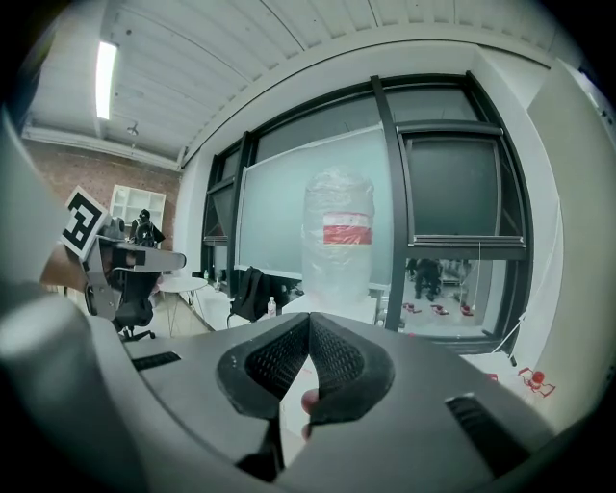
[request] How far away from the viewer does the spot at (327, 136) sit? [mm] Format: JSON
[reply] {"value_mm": 1186}
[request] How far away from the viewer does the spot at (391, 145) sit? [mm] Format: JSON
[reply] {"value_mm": 798}
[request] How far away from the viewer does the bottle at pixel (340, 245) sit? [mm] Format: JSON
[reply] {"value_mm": 429}
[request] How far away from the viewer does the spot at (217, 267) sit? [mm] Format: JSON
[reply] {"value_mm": 2007}
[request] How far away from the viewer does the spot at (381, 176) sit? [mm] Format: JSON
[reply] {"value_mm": 909}
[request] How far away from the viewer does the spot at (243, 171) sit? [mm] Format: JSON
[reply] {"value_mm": 1659}
